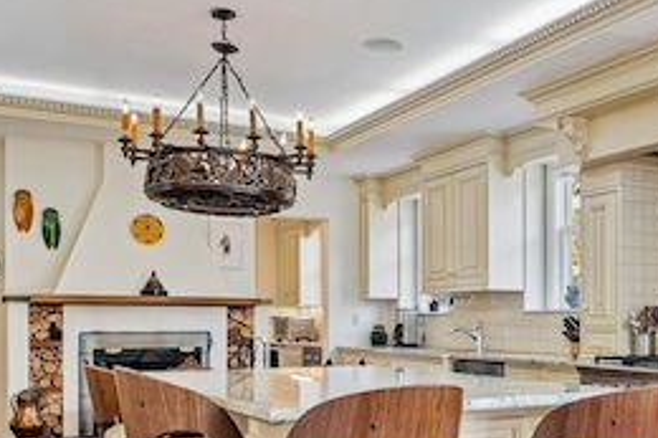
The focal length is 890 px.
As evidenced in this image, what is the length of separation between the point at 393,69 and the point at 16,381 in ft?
12.2

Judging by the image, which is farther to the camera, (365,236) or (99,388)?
(365,236)

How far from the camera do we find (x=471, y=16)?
472cm

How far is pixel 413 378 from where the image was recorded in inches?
136

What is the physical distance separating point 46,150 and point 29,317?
4.29 feet

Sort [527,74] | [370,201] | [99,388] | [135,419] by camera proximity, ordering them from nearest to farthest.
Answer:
[135,419] < [99,388] < [527,74] < [370,201]

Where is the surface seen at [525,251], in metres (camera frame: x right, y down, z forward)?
(1.46, 0.24, 6.48)

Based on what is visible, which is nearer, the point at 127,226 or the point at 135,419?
the point at 135,419

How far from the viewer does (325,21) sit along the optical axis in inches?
192

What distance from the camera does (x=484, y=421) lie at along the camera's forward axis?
9.32 feet

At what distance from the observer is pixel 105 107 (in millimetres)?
6788

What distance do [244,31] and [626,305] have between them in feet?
8.58

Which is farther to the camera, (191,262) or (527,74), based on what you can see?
(191,262)

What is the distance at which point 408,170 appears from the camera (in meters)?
7.87

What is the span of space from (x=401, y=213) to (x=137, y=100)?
2.58 meters

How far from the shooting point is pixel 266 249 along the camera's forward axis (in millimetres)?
11631

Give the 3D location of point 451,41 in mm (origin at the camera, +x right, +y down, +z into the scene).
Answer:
(716, -1001, 5174)

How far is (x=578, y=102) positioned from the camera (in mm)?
4971

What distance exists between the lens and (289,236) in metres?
11.1

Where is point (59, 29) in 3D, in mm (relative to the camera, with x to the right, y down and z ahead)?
(-1413, -999, 5257)

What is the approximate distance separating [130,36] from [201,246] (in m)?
2.74

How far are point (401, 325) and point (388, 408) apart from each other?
20.1ft

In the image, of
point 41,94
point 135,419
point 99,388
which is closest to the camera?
point 135,419
